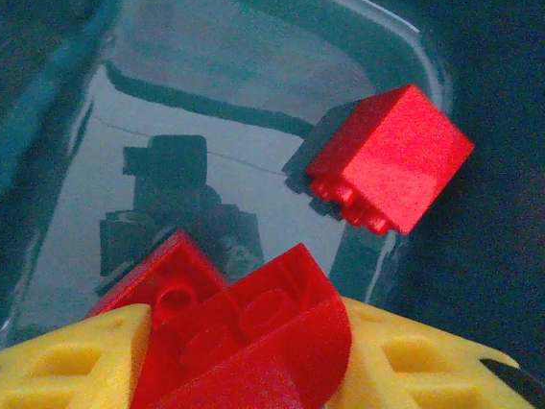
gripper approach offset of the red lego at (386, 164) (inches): 1.6
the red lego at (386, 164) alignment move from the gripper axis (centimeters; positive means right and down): (+4.8, -2.4)
